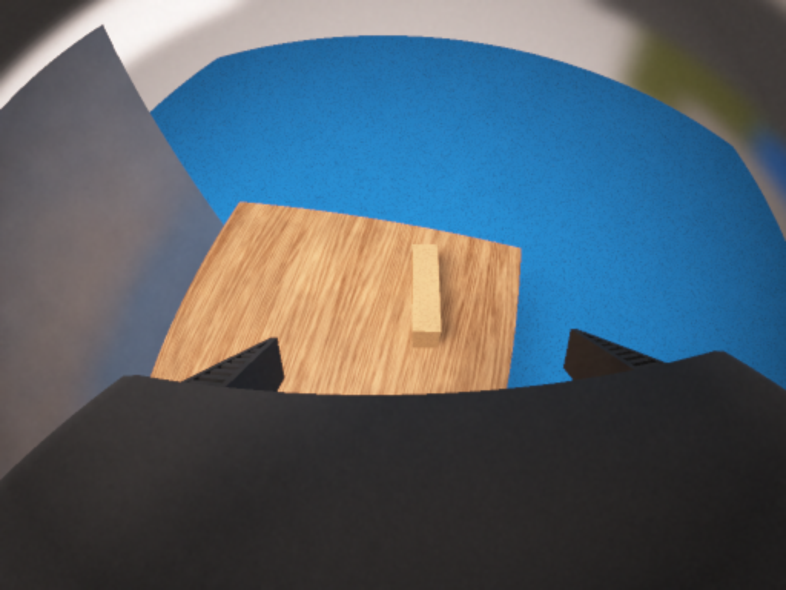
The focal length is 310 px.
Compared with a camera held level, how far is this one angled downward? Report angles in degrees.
63°
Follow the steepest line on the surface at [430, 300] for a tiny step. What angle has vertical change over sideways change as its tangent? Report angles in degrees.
0°
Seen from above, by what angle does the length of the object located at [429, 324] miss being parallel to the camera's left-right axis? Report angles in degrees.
88°
